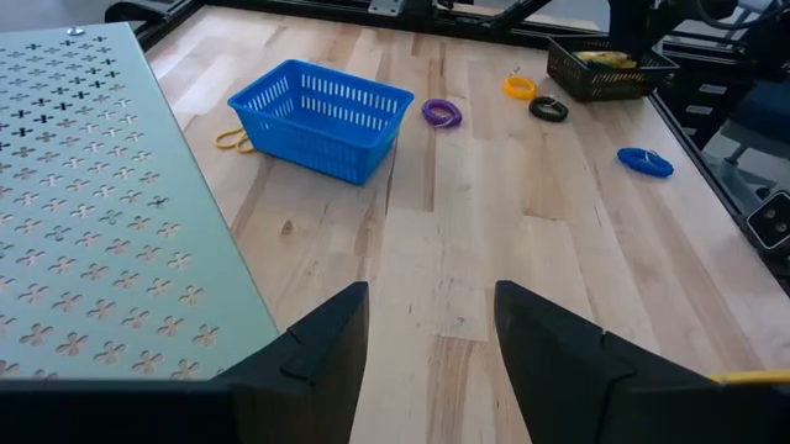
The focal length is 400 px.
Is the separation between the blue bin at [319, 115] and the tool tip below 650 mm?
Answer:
yep
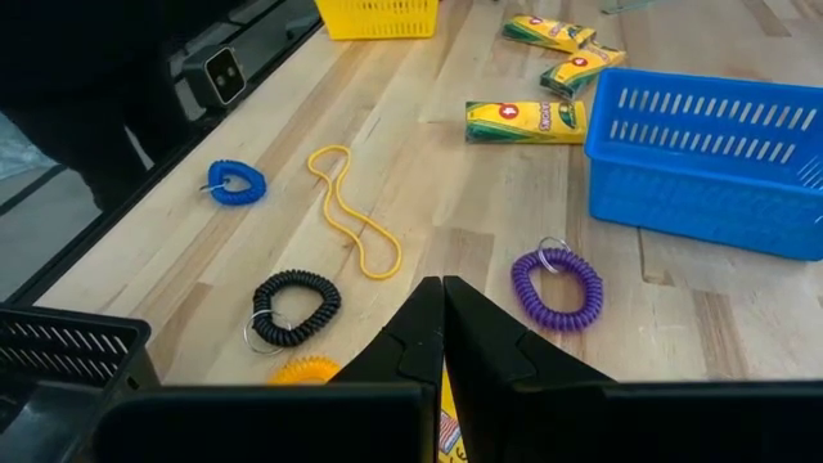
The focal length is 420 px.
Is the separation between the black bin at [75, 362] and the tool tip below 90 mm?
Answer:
nope
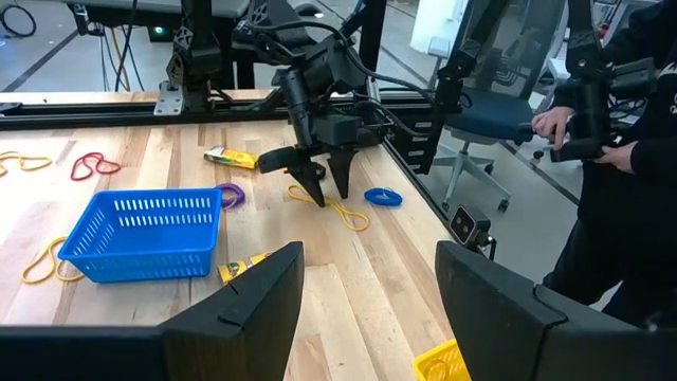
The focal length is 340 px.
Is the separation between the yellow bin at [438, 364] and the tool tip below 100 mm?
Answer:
nope
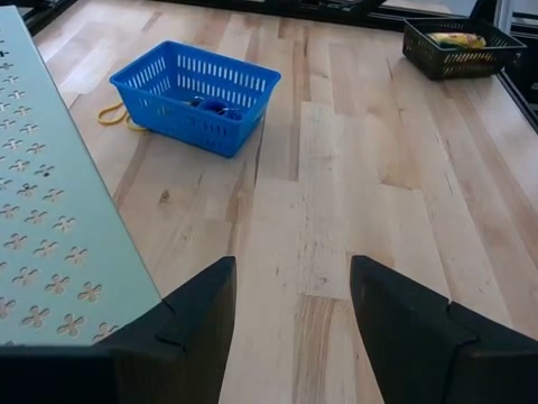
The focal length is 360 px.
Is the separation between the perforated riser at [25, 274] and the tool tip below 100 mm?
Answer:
yep
